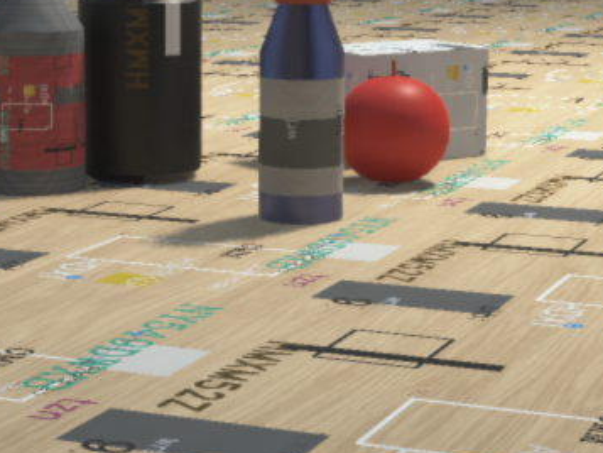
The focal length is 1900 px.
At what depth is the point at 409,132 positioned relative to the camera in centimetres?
110.0

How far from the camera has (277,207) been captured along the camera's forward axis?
99.9 centimetres

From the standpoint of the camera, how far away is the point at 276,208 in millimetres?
1000

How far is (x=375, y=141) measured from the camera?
1102 millimetres

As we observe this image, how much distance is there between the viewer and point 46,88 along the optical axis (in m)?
1.067

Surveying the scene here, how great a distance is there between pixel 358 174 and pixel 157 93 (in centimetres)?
13.9

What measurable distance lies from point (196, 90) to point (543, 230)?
0.819ft

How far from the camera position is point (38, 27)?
106.1 centimetres

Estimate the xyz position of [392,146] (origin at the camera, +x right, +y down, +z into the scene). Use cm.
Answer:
(5.3, -4.6, 110.1)

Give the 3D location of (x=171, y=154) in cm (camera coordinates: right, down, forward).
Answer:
(-7.6, -4.2, 111.9)

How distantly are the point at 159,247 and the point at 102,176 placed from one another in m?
0.202

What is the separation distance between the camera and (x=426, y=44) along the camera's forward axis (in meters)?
1.244

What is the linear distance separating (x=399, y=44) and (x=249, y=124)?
0.187 metres

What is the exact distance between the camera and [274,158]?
99.5 centimetres

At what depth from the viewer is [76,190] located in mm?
1092

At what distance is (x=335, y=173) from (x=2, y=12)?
8.55 inches

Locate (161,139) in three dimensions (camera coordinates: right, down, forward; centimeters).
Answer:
(-8.2, -5.1, 111.4)
